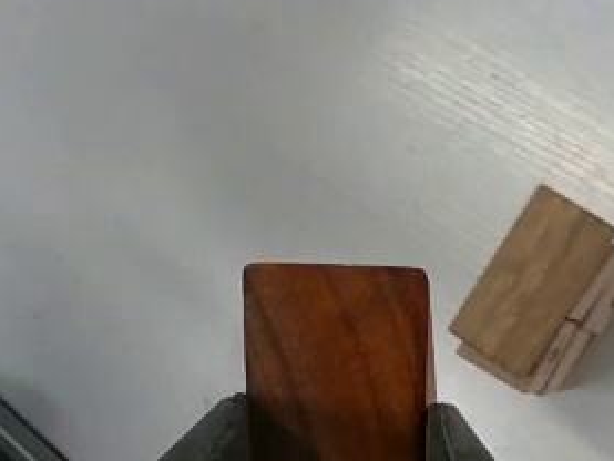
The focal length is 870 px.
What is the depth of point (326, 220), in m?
0.467
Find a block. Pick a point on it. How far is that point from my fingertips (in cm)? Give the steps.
Where the fingertips would meet: at (339, 423), depth ~ 14.9 cm
Block: at (340, 384), depth ~ 14.0 cm
Ahead = object depth - fingertip depth = 14.0 - 14.9 = -0.9 cm
Right of the fingertips ~ 0.0 cm
Down from the fingertips ~ -0.7 cm
Distance = sqrt(ahead**2 + right**2 + down**2) = sqrt((-0.9)**2 + 0.0**2 + (-0.7)**2) = 1.1 cm
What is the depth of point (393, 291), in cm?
13.9
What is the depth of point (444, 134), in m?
0.445
